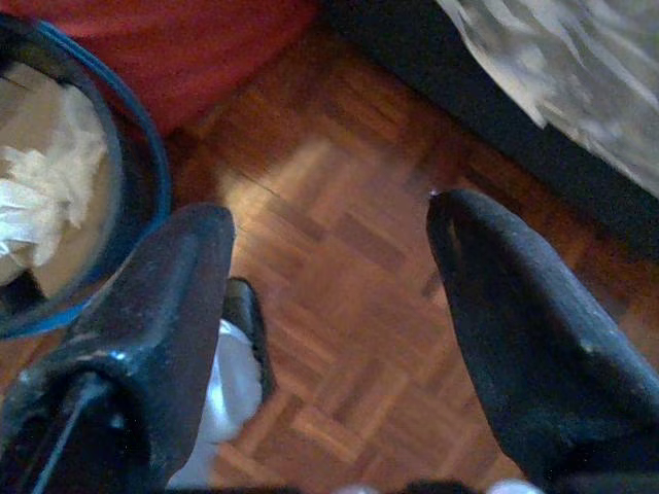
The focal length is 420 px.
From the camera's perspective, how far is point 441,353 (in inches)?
26.61

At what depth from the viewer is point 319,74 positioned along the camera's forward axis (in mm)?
660

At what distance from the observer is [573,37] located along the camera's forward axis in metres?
0.40

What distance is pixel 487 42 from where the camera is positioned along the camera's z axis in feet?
1.49

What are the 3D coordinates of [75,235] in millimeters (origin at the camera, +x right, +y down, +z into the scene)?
(-303, -10, 498)

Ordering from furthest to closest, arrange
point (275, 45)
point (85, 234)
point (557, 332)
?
point (275, 45) > point (85, 234) > point (557, 332)

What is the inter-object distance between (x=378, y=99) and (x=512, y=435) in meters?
0.66

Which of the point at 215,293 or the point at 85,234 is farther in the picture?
the point at 85,234

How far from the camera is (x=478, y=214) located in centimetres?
7.9

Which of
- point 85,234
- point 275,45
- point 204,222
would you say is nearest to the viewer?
point 204,222

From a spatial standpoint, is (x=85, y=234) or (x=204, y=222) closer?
(x=204, y=222)

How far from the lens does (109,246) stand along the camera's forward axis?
376 mm

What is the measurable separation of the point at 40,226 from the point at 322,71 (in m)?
0.45

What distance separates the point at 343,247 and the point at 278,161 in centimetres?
17.2

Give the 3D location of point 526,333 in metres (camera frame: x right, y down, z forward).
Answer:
(0.030, 0.014, 0.062)

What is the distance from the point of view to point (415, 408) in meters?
0.67

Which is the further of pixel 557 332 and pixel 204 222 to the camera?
pixel 204 222

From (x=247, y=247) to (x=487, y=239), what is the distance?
60.7 cm

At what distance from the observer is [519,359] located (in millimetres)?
65

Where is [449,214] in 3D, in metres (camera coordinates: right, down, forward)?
(0.026, -0.006, 0.089)

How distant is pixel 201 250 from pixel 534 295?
5.5 cm

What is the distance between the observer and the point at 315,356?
0.67 metres

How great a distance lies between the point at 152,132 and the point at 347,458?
0.56m
